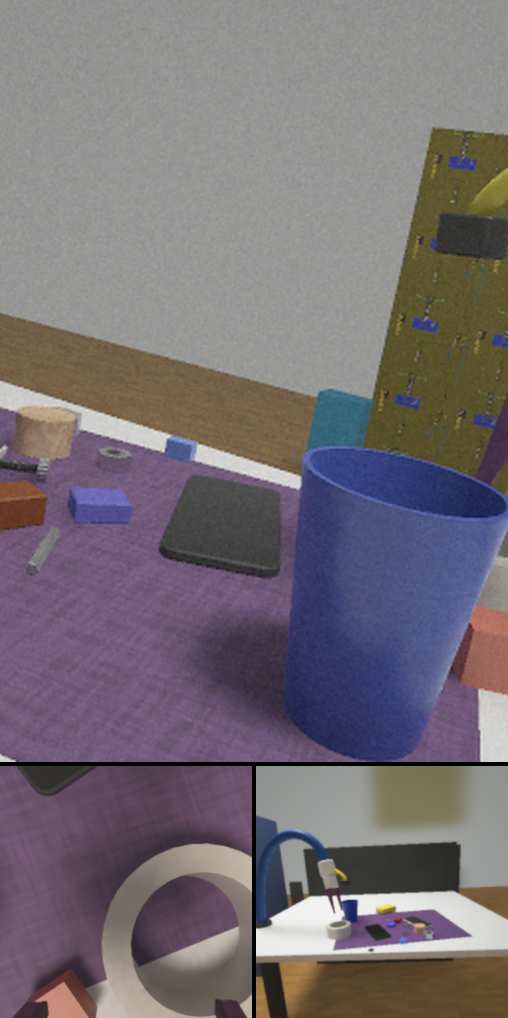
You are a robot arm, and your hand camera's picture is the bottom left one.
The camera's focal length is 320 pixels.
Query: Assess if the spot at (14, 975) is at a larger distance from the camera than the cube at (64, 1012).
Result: Yes
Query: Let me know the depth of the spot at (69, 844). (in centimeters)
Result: 21.2 cm
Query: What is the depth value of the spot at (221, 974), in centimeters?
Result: 21.3 cm
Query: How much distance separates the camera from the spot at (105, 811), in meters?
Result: 0.212 m
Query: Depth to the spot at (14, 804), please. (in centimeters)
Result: 21.1 cm
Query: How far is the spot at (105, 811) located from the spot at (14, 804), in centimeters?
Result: 5.7 cm
